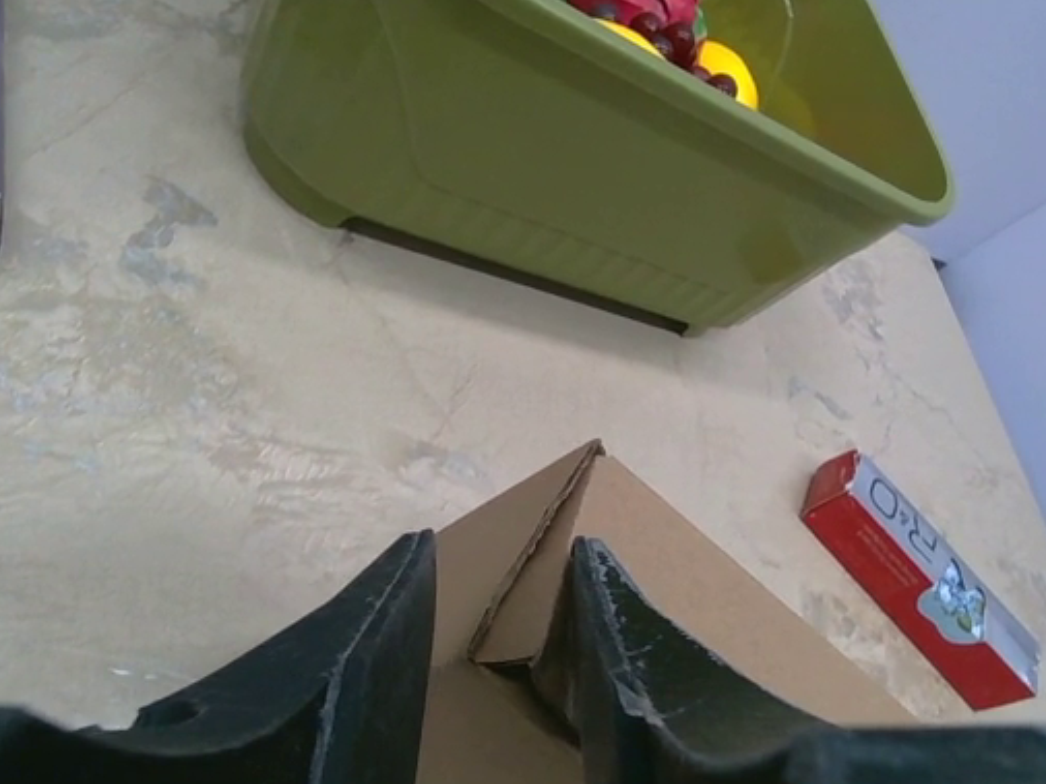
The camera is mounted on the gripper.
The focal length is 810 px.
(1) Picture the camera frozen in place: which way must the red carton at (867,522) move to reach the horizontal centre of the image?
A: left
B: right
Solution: A
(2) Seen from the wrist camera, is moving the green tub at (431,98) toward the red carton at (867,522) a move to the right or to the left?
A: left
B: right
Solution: B
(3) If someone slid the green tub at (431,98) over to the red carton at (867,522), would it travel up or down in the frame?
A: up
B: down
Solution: B
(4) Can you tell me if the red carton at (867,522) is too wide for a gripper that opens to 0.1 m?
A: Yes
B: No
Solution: B
